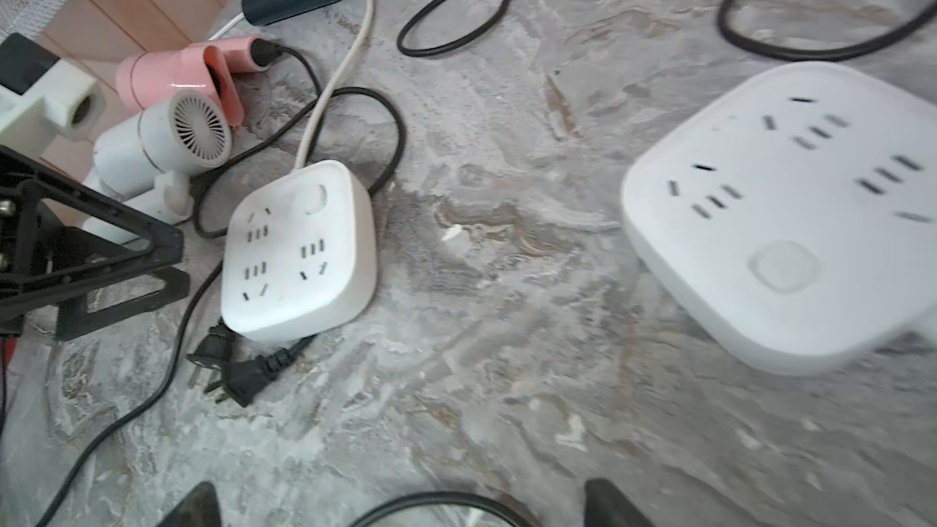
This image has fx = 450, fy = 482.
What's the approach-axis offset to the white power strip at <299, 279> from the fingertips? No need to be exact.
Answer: 0.16 m
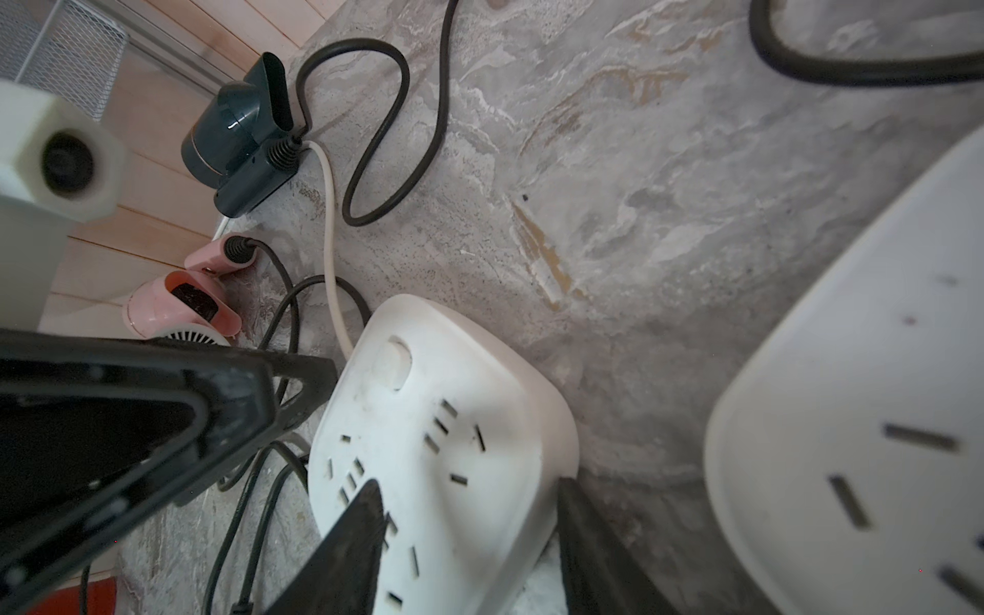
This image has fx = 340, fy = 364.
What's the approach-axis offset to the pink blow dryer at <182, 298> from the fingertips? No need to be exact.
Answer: 0.20 m
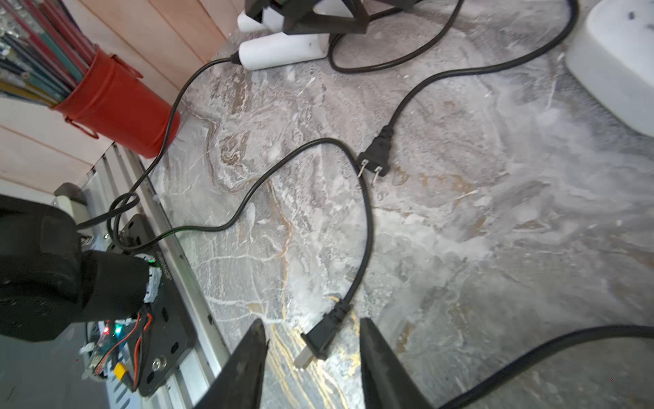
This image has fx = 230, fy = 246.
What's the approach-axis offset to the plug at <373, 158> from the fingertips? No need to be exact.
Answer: 0.12 m
